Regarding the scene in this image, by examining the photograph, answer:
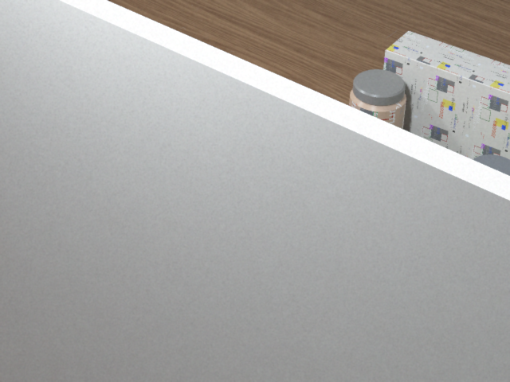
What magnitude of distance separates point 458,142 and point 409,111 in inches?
2.83

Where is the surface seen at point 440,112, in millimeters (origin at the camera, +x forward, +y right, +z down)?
(1773, 222, -94)

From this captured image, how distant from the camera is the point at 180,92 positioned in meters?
0.951

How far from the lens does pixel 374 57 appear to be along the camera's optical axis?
204.9 centimetres

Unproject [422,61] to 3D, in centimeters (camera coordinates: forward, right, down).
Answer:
(175.4, 19.9, -15.4)

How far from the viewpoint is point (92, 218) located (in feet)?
3.531

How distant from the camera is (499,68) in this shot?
1.746 metres

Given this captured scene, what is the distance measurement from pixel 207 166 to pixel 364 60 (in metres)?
1.101

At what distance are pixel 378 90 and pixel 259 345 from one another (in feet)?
2.517

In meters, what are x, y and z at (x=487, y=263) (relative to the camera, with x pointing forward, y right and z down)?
(0.851, 0.134, 0.042)

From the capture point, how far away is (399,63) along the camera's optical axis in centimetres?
177.1

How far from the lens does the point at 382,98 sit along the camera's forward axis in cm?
173.2

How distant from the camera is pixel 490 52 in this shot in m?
2.070

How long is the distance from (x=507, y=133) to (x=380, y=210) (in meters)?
0.878

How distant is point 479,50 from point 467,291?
124.4cm

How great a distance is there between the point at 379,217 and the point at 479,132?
0.891 metres

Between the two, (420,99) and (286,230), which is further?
(420,99)

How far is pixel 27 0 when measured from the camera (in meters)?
1.006

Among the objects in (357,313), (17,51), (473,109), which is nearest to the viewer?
(357,313)

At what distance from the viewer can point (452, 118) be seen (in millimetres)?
1768

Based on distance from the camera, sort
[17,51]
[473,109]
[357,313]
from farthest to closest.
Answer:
[473,109] → [17,51] → [357,313]

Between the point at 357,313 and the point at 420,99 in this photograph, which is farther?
the point at 420,99
